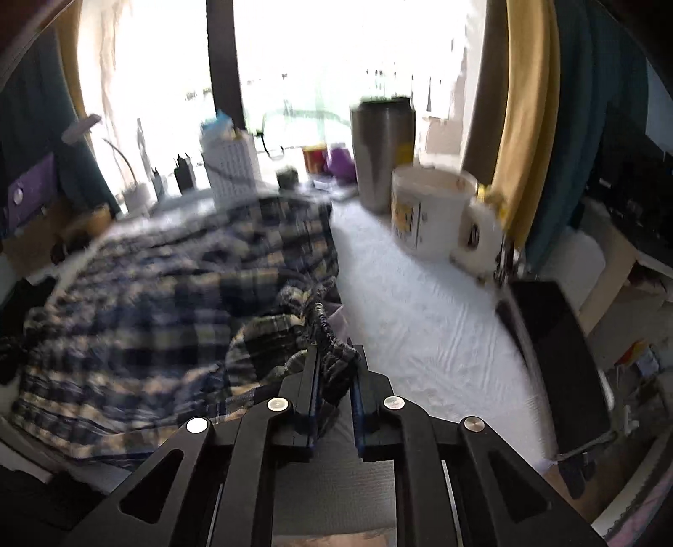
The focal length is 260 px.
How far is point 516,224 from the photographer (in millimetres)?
482

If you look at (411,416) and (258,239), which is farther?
(258,239)

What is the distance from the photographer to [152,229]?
420mm

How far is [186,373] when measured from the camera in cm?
16.8

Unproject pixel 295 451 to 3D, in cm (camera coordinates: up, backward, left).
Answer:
(-4.6, -6.3, 1.1)

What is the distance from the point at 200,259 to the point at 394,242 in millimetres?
229

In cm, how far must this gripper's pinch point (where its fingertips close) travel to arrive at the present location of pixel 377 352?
7.0

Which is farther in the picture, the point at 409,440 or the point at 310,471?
the point at 310,471

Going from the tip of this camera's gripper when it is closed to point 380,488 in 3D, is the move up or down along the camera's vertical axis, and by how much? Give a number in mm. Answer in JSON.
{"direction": "down", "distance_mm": 79}

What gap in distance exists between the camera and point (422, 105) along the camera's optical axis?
161.7 cm

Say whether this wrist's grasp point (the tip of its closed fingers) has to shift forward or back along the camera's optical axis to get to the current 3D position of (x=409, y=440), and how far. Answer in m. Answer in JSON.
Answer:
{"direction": "back", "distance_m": 0.069}

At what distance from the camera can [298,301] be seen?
16.5 cm

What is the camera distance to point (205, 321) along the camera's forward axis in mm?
196

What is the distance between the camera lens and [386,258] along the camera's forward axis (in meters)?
0.28

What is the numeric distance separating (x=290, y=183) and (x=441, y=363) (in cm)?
41.0

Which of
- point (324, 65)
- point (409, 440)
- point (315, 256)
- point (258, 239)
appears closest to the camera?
point (409, 440)

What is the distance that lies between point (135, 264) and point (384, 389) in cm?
39.5

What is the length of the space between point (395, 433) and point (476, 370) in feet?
0.44

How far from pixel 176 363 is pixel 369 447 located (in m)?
0.17

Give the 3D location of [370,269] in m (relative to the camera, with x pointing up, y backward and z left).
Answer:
(0.020, -0.264, -0.038)

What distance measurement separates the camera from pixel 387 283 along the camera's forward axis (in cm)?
24.6

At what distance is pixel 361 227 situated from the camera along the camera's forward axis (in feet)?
1.08

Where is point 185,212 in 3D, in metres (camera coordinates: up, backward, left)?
(0.157, -0.452, 0.301)

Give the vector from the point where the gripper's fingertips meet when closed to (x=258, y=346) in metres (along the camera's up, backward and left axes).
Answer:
(0.002, -0.023, 0.047)

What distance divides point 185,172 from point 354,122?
0.40 m

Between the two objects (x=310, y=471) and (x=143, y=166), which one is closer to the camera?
(x=310, y=471)

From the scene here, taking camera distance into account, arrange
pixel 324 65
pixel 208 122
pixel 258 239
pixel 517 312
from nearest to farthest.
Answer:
pixel 517 312, pixel 258 239, pixel 208 122, pixel 324 65
